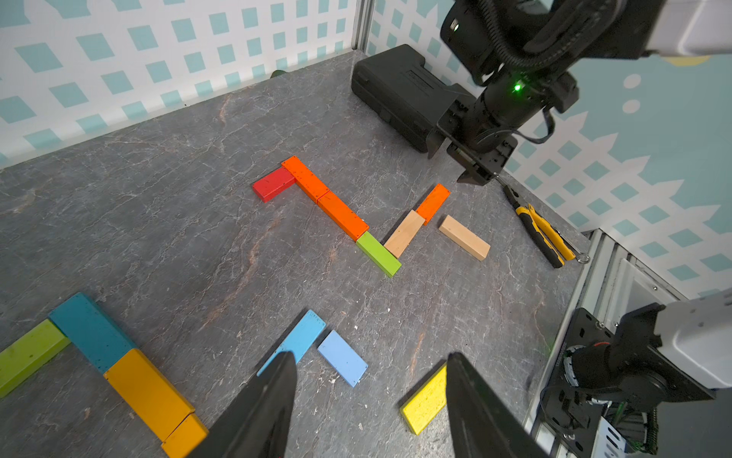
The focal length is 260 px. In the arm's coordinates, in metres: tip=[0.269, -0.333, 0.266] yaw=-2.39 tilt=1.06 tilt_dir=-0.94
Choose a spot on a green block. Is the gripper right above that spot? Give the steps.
Green block: at (374, 250)
Spot straight below the gripper: (322, 389)
Offset right in the image ≈ 0.062 m
Offset up in the image ≈ 0.170 m
Image right, in the arm's axes = (cos(yaw), sin(yaw)) = (cos(-2.39), sin(-2.39)) = (-0.731, -0.683)
Image up, in the arm's axes = (-sin(yaw), cos(yaw)) = (0.683, -0.731)
Move = offset right × image right + offset up × image up = 0.062 × (-0.731, -0.683) + 0.170 × (0.683, -0.731) = (0.071, -0.167) m
Goal = tip + move = (0.269, -0.333) + (0.071, -0.167) = (0.340, -0.500) m
Length of the move = √(0.071² + (-0.167)²) = 0.181 m
Lined up (within 0.02 m)? 0.181 ≥ 0.02, so no
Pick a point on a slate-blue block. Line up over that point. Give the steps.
Slate-blue block: at (77, 317)
Spot straight below the gripper: (322, 389)
Offset right in the image ≈ -0.265 m
Offset up in the image ≈ 0.059 m
Image right, in the arm's axes = (cos(yaw), sin(yaw)) = (cos(-2.39), sin(-2.39)) = (-0.731, -0.683)
Image up, in the arm's axes = (-sin(yaw), cos(yaw)) = (0.683, -0.731)
Move = offset right × image right + offset up × image up = -0.265 × (-0.731, -0.683) + 0.059 × (0.683, -0.731) = (0.234, 0.138) m
Goal = tip + move = (0.269, -0.333) + (0.234, 0.138) = (0.503, -0.195) m
Length of the move = √(0.234² + 0.138²) = 0.272 m
Lined up to begin with (within 0.02 m)? 0.272 ≥ 0.02, so no
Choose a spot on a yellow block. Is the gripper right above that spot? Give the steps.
Yellow block: at (153, 398)
Spot straight below the gripper: (322, 389)
Offset right in the image ≈ -0.167 m
Offset up in the image ≈ -0.009 m
Image right, in the arm's axes = (cos(yaw), sin(yaw)) = (cos(-2.39), sin(-2.39)) = (-0.731, -0.683)
Image up, in the arm's axes = (-sin(yaw), cos(yaw)) = (0.683, -0.731)
Move = offset right × image right + offset up × image up = -0.167 × (-0.731, -0.683) + (-0.009) × (0.683, -0.731) = (0.116, 0.121) m
Goal = tip + move = (0.269, -0.333) + (0.116, 0.121) = (0.385, -0.212) m
Length of the move = √(0.116² + 0.121²) = 0.168 m
Lined up (within 0.02 m)? 0.168 ≥ 0.02, so no
